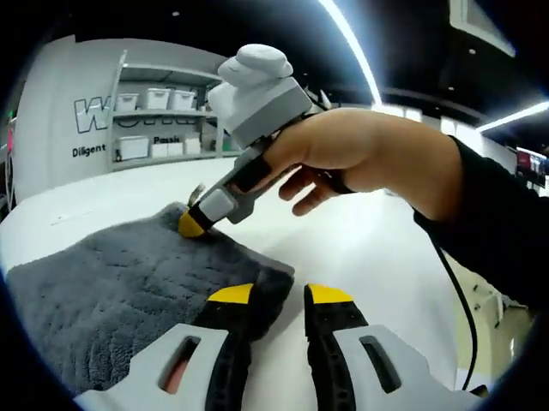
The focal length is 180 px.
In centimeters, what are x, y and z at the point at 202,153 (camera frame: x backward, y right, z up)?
(-225.3, -102.3, 69.6)

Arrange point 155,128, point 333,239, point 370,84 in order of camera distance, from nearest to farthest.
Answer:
point 333,239, point 155,128, point 370,84

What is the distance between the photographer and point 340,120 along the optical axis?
109mm

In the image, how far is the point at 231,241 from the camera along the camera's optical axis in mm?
164

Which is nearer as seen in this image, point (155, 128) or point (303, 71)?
point (155, 128)

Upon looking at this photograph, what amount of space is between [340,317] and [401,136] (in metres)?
0.118

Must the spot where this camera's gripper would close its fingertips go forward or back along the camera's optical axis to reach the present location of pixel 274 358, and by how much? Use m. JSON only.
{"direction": "back", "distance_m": 0.039}

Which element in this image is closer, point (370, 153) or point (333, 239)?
point (370, 153)

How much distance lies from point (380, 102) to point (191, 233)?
5775 mm

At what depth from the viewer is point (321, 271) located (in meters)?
0.179

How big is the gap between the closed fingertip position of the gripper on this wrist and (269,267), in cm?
0.7

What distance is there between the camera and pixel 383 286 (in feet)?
0.499

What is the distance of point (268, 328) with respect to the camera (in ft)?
0.345

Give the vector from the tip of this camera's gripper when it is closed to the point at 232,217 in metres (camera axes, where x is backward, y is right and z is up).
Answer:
(-0.037, -0.038, 0.040)

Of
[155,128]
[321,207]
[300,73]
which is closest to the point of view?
[321,207]

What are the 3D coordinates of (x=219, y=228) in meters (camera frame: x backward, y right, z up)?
(-0.250, -0.083, -0.033)

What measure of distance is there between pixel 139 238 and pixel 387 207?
0.512 meters

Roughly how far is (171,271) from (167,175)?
1.918ft

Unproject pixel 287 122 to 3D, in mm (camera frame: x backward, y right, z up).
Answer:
(-123, 7, 60)

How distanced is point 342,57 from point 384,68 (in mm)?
1078

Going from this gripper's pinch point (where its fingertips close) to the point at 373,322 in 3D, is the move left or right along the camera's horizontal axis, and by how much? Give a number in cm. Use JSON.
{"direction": "right", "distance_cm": 8.1}

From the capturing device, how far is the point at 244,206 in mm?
160

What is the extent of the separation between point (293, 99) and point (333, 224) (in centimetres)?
22.7

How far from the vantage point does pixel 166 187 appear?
42.8 cm

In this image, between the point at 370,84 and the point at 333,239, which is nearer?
the point at 333,239

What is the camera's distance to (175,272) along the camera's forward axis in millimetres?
115

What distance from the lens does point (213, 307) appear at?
0.255 ft
